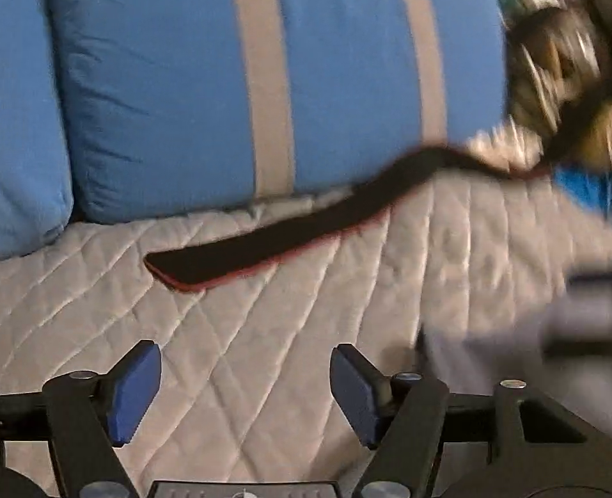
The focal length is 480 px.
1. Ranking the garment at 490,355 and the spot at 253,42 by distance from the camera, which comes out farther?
the spot at 253,42
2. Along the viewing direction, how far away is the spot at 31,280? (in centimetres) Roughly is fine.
36 cm
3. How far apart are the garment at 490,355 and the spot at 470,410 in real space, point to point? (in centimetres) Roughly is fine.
23 cm
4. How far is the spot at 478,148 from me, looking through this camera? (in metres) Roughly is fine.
0.58 m
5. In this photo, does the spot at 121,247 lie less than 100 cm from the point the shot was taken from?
yes
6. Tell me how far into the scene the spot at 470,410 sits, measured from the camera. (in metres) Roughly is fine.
0.09 m
